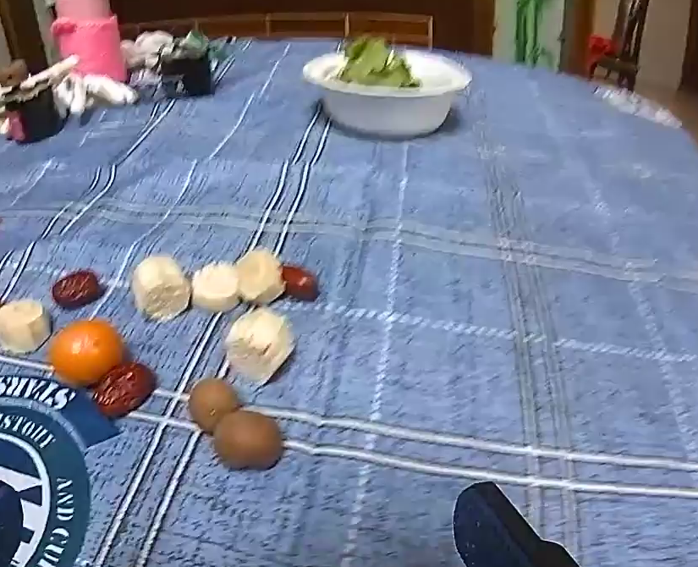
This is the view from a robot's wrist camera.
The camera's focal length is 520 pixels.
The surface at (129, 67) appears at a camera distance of 666 millimetres.
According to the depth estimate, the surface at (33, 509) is 166 millimetres from the camera.
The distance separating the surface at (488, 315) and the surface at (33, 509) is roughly 253 millimetres.
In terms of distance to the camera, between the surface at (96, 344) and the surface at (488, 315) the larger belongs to the surface at (488, 315).
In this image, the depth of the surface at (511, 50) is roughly 1296 millimetres.
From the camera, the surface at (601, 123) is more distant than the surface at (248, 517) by 461 millimetres.
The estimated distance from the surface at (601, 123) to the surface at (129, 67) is 668 millimetres.
